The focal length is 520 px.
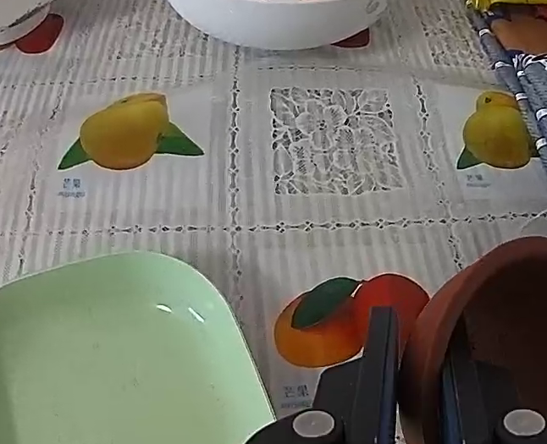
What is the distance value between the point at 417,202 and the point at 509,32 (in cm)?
19.7

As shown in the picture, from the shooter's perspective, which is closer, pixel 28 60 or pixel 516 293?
pixel 516 293

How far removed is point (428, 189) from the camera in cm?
30.2

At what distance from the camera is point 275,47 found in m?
0.34

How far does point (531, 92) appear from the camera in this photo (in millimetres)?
316

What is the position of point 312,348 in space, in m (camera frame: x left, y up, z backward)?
(-0.018, -0.062, -0.251)

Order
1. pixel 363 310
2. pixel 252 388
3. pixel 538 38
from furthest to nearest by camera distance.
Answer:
pixel 538 38
pixel 363 310
pixel 252 388

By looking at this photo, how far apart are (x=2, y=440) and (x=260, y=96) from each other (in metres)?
0.25

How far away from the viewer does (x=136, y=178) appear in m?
0.30

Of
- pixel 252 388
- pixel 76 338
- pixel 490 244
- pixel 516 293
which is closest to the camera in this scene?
pixel 516 293

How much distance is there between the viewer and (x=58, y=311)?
0.768 ft

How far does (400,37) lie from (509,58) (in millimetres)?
89

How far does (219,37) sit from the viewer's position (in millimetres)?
339

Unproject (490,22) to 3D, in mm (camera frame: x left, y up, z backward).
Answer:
(-175, 168, -384)

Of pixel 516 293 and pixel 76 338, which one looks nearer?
pixel 516 293

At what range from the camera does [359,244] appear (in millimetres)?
282

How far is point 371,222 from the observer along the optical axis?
0.29 metres

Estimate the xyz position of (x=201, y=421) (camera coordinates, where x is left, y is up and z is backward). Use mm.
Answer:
(35, -87, -217)

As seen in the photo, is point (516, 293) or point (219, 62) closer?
point (516, 293)

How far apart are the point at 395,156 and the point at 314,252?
8.7cm

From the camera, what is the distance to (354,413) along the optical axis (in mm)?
81

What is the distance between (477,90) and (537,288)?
26.6 cm

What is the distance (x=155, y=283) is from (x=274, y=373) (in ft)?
0.23
